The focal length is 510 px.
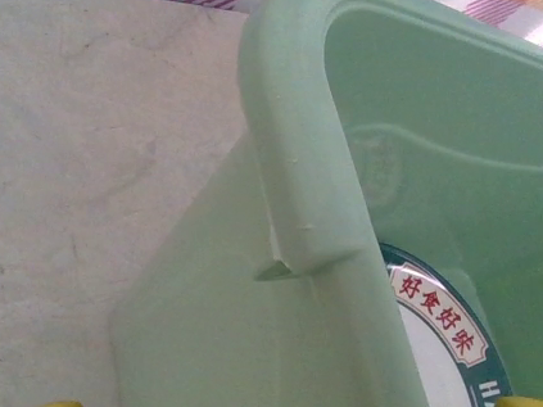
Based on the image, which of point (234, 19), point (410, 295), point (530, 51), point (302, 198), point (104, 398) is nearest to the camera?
point (302, 198)

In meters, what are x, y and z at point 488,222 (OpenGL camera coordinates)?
(0.140, -0.012, -0.320)

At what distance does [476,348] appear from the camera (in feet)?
0.934

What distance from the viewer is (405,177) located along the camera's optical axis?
0.226 m

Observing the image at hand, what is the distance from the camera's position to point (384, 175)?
0.217m

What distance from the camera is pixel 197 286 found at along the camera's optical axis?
0.154 metres

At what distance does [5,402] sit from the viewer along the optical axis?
0.684ft

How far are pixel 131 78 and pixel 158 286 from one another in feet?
0.593

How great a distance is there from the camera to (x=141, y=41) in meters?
0.342

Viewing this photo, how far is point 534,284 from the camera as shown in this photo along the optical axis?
382 millimetres

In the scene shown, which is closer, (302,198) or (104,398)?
(302,198)

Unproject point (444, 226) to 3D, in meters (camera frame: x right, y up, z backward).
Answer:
(0.107, -0.014, -0.308)

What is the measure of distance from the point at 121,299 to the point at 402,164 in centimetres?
15.3

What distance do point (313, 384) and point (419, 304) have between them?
20.3 cm

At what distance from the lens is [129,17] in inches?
13.60

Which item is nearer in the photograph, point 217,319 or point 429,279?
point 217,319

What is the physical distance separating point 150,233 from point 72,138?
6.7 cm

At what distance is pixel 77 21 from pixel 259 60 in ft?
0.870

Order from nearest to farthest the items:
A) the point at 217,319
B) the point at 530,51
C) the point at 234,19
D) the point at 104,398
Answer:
the point at 217,319 < the point at 530,51 < the point at 104,398 < the point at 234,19

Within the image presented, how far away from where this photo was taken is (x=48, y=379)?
22.1 centimetres

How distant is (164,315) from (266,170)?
0.105m

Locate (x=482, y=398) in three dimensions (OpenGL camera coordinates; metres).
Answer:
(0.120, -0.111, -0.275)

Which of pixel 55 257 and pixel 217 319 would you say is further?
pixel 55 257
